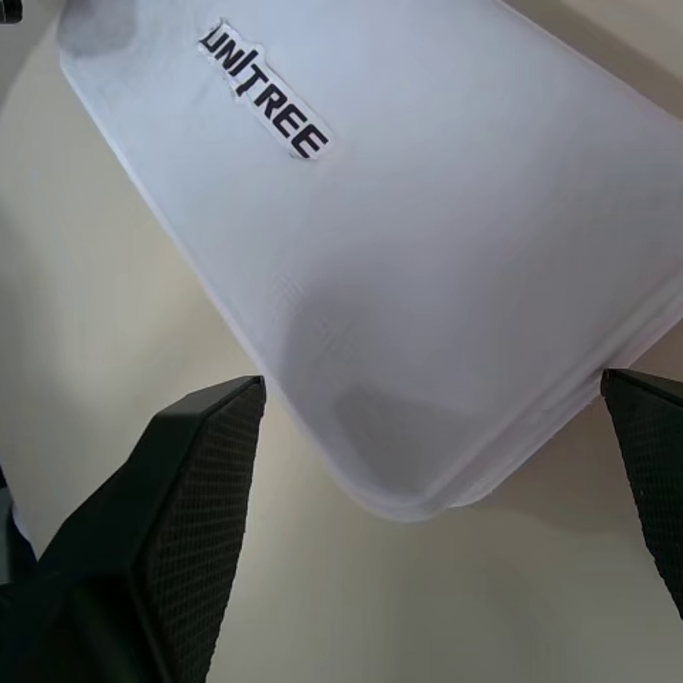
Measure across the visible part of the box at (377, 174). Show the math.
True span ≈ 8.8 cm
Edges: (211, 295), (561, 41)
Apparent span = √((561 − 211)² + (295 − 41)²) = 432 px
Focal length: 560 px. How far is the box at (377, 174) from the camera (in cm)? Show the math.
Depth = focal length × true span / apparent span = 560 × 8.8 / 432 = 11.4 cm
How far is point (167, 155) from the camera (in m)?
0.137
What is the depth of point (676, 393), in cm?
7.8
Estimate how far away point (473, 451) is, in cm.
9.1
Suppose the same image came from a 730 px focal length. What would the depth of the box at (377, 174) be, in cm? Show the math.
Depth = focal length × true span / apparent span = 730 × 8.8 / 432 = 14.9 cm
